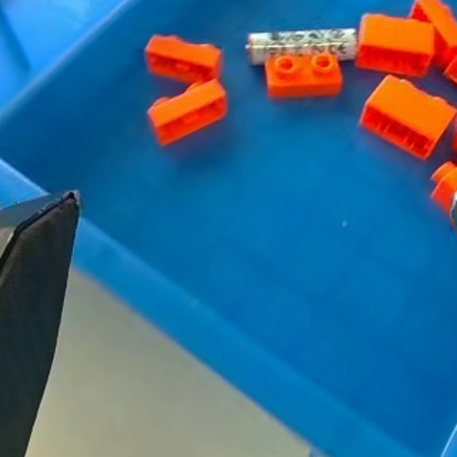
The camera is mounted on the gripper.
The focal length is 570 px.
If the silvery-grey battery stays put, which way does the orange block seen at column 400, row 113 go to reach it, right or left?
A: right
B: left
B
width of the orange block seen at column 400, row 113 more than 4 centimeters?
A: No
B: Yes
A
Should the silvery-grey battery go down or up in the frame in order to reach the orange block seen at column 400, row 113?
A: up
B: down
B
